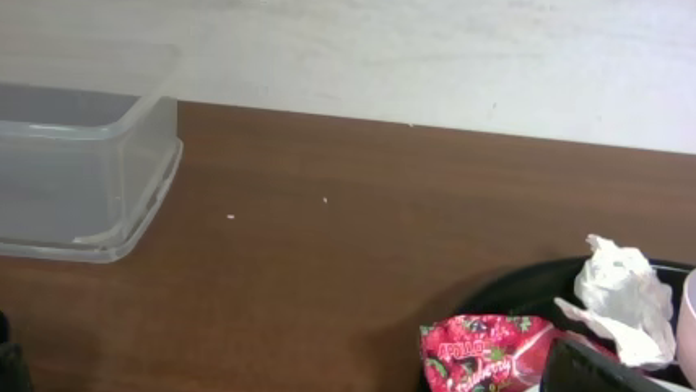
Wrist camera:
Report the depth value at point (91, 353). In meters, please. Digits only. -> 0.301
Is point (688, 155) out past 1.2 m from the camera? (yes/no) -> no
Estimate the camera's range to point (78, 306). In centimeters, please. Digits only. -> 33.0
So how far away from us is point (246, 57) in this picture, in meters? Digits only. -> 0.608
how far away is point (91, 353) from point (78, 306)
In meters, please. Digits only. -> 0.044
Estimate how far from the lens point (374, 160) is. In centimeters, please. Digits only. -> 55.5
